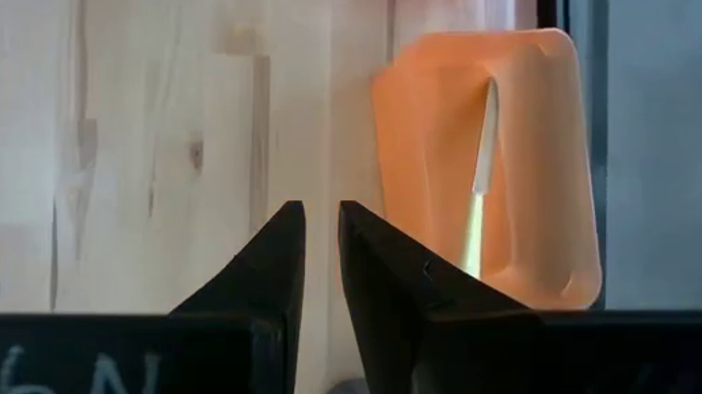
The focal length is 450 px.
Input: When listing objects in order starting from the image's right edge, does the yellow-handled utensil at pixel x=481, y=172 come before or after the gripper?
A. after B. before
Output: B.
Input: Taking rightward in the camera view as positive, is the sideways position of the yellow-handled utensil at pixel x=481, y=172 minus that of the gripper negative or positive?
A. negative B. positive
Output: B.
